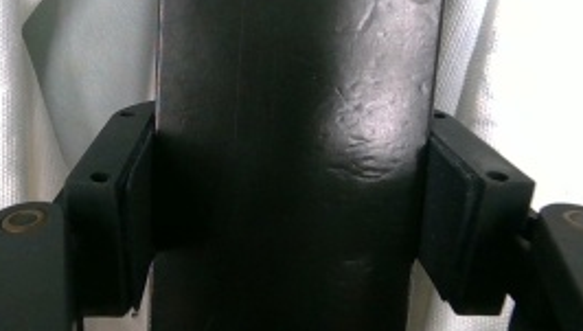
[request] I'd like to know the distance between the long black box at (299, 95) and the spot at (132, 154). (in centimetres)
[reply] roughly 2.8 cm
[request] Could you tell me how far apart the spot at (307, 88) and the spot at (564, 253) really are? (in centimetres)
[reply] roughly 4.1 cm
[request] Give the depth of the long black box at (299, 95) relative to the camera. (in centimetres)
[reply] roughly 7.5 cm
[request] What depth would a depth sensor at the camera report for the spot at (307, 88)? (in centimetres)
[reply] roughly 7.4 cm
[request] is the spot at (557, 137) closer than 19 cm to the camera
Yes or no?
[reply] yes
